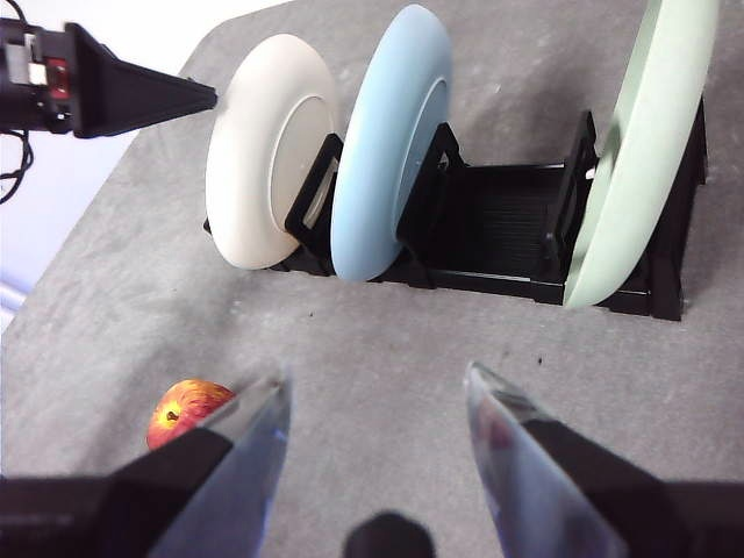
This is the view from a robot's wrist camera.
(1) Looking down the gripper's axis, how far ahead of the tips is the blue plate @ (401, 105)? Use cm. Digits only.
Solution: 20.2
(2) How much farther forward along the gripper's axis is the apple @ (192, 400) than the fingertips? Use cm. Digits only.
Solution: 23.7
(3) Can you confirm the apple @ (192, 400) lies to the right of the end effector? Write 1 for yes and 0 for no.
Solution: 0
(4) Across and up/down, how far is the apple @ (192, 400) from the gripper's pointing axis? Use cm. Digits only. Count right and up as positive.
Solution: -14.8, -16.8
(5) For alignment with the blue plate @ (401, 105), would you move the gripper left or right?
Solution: right
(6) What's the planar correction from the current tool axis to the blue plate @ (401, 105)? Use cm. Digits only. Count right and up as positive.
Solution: 1.2, 5.6
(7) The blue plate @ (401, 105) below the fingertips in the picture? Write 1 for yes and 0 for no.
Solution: 0
